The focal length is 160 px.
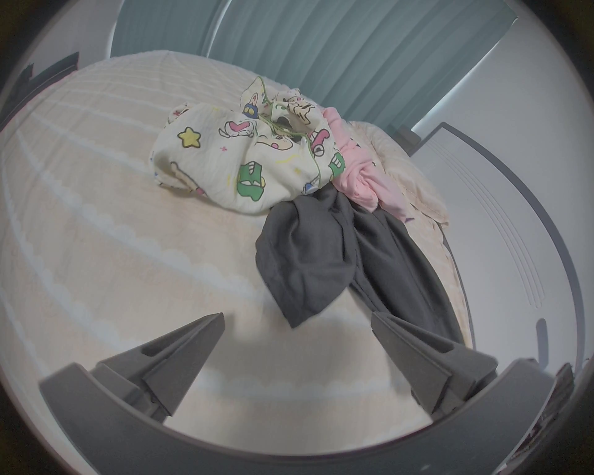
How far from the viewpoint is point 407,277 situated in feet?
0.515

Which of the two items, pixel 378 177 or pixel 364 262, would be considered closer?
pixel 364 262

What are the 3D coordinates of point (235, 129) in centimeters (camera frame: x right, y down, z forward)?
(-7.3, -13.0, 16.3)

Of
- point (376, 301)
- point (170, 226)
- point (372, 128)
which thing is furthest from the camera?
point (372, 128)

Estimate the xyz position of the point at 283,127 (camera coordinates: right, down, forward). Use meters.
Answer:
(-0.018, -0.154, 0.198)

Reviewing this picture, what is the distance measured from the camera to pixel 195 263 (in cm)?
12.1

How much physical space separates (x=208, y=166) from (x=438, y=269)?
612 millimetres

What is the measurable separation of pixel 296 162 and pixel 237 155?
65 millimetres

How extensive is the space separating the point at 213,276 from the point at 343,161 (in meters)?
0.195

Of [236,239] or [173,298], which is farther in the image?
[236,239]

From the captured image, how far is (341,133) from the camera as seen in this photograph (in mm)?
212

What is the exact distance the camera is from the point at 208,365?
88 mm

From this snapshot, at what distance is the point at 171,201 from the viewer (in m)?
0.134

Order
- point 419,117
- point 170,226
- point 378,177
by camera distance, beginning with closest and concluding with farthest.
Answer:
point 170,226
point 378,177
point 419,117

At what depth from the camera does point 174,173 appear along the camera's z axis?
11.7 cm

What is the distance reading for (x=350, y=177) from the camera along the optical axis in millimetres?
215

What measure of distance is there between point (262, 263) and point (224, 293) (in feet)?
0.136

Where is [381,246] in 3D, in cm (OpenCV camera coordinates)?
(10.3, 1.2, 17.9)

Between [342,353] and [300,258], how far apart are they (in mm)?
108

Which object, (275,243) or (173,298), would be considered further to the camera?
(275,243)

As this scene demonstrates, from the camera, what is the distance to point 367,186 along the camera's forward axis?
23.0 centimetres

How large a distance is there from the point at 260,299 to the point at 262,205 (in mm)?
97

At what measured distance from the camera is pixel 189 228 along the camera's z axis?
0.132 metres
